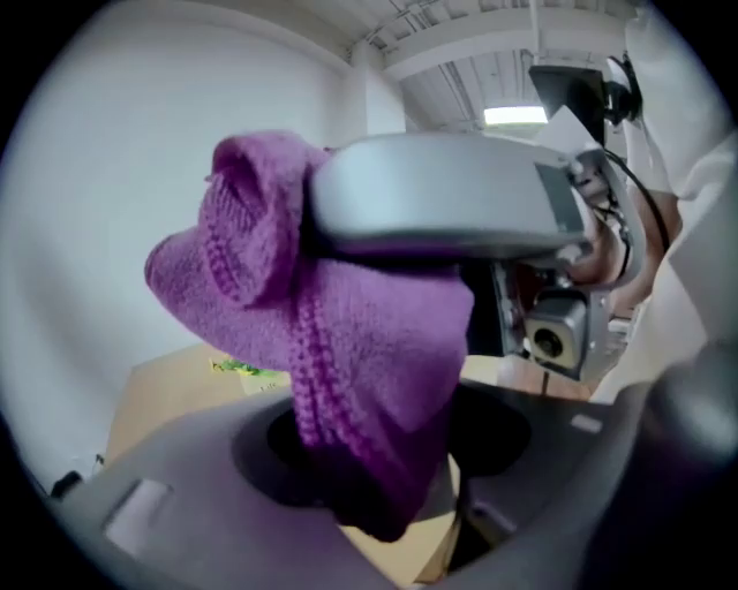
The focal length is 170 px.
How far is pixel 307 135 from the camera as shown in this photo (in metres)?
0.78

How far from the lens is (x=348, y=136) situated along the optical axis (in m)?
0.92
